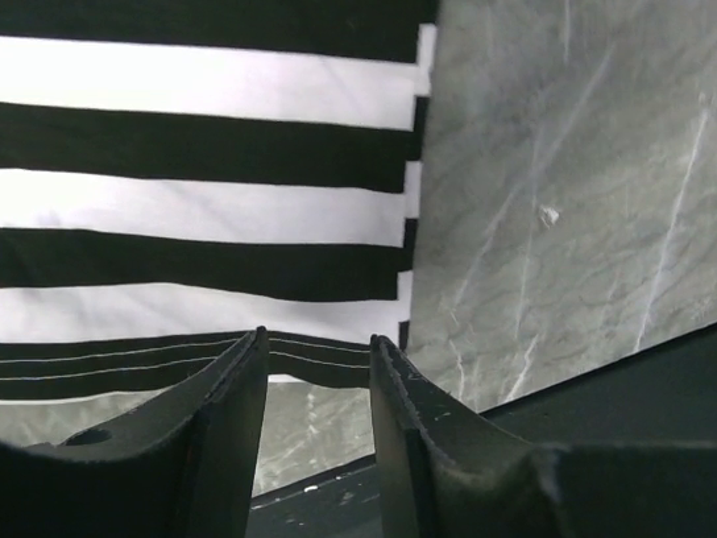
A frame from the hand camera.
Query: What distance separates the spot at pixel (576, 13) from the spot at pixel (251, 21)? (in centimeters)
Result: 9.2
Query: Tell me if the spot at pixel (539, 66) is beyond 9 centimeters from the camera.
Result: Yes.
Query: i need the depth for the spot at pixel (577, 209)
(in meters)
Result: 0.178
